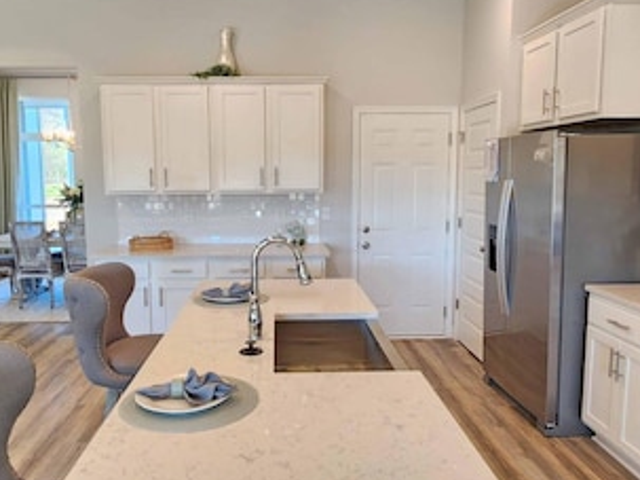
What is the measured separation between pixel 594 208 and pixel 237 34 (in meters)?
3.25

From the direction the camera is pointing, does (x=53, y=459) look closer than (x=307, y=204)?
Yes

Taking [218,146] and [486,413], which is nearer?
[486,413]

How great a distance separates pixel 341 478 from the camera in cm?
120

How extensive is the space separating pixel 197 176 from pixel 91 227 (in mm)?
1093

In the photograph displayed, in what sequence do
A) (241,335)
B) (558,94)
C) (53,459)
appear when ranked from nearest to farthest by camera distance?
(241,335) < (53,459) < (558,94)

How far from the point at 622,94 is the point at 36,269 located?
19.4ft

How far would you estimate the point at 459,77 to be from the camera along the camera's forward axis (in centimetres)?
558

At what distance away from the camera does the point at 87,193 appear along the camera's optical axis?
540 cm

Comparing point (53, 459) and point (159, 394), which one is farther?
point (53, 459)

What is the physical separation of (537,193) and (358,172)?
214 cm

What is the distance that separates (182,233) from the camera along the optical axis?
5510 mm

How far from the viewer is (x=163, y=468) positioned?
123cm

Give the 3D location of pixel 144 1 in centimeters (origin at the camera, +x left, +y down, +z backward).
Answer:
(144, -194, -533)

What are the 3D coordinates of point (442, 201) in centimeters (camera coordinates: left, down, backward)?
(-104, -31, -561)

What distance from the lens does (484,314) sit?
4562mm

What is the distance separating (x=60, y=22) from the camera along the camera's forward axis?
5291mm

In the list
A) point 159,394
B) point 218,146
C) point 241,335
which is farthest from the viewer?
point 218,146

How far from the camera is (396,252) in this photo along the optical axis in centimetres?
564

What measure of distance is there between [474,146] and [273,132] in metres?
1.61

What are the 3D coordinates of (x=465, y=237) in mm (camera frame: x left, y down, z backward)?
(-1199, -6, -5438)

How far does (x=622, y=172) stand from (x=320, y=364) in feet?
6.35

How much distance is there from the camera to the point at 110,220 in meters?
5.45
